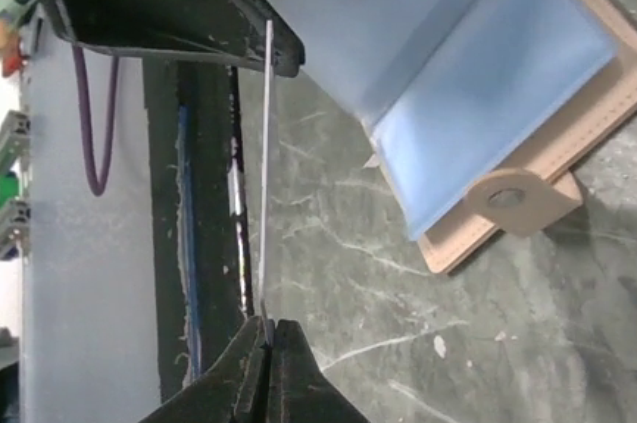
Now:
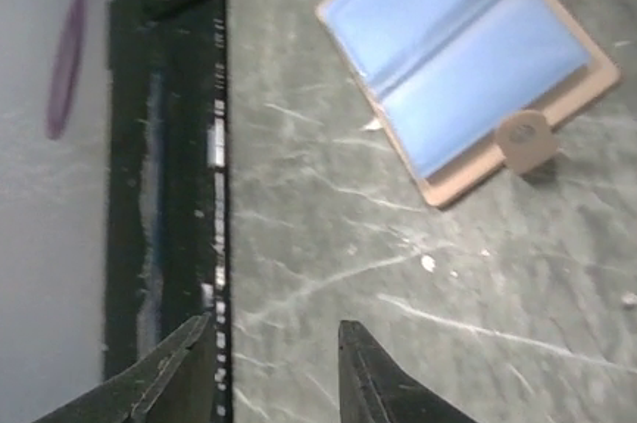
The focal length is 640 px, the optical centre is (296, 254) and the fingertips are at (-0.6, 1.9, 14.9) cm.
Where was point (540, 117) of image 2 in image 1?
[526, 175]
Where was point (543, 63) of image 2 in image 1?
[551, 69]
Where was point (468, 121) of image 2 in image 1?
[461, 161]
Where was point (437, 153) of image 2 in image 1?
[430, 206]
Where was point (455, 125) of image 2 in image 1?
[446, 170]
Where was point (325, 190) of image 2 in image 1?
[332, 244]
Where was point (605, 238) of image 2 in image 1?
out of view
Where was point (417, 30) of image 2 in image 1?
[399, 39]
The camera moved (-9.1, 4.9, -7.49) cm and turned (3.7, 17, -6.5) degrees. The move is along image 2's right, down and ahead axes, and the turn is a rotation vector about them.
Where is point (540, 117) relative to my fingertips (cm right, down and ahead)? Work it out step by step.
Same point in image 1: (526, 175)
Lens distortion: small
With the camera's turn undone = (526, 175) rotated by (-3.7, -17, 6.5) degrees = (331, 235)
Shift in x = 331 - 540 = -209 px
Pixels from centre = 331 - 296 = 35 px
Depth = (focal length × move right - pixels from centre × move ahead) / shift = (640 × (-9.1) - 35 × (-7.49)) / (-209) = (-5824 - (-262.15)) / (-209) = -5561.85 / (-209) = 26.6 cm
Right of the camera = (x - centre x) × depth / focal length = (540 - 296) × 26.6 / 640 = 10.1 cm
Down from the camera = (y - centre y) × depth / focal length = (117 - 254) × 26.6 / 640 = -5.7 cm
Offset = (right, down, depth) - fingertips = (10.1, -5.7, 26.6) - (-0.6, 1.9, 14.9) = (10.7, -7.6, 11.7) cm
If I closed now, would that point be between the fingertips? no
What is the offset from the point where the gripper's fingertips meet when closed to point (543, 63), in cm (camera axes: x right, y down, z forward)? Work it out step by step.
Same point in image 1: (551, 69)
Lens distortion: small
With the camera's turn undone = (551, 69) rotated by (-3.7, -17, 6.5) degrees = (362, 142)
Shift in x = 362 - 543 = -181 px
Pixels from centre = 362 - 296 = 66 px
Depth = (focal length × move right - pixels from centre × move ahead) / shift = (640 × (-9.1) - 66 × (-7.49)) / (-181) = (-5824 - (-494.34)) / (-181) = -5329.66 / (-181) = 29.4 cm
Right of the camera = (x - centre x) × depth / focal length = (543 - 296) × 29.4 / 640 = 11.3 cm
Down from the camera = (y - centre y) × depth / focal length = (63 - 254) × 29.4 / 640 = -8.8 cm
Offset = (right, down, depth) - fingertips = (11.3, -8.8, 29.4) - (-0.6, 1.9, 14.9) = (11.9, -10.7, 14.5) cm
If I closed now, would that point be between the fingertips? no
